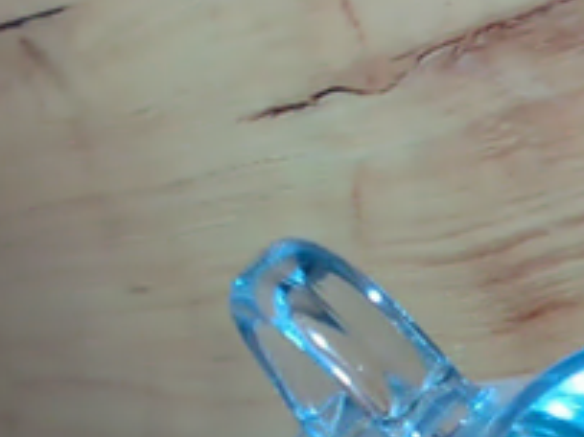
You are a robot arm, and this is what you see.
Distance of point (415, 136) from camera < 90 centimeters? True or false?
True.
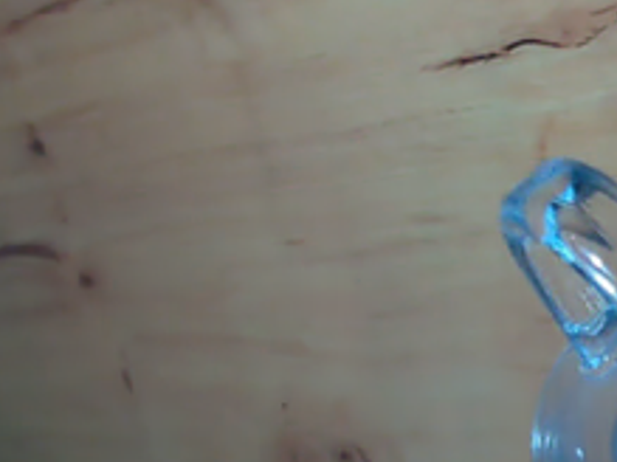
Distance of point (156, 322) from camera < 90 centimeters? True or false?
True.
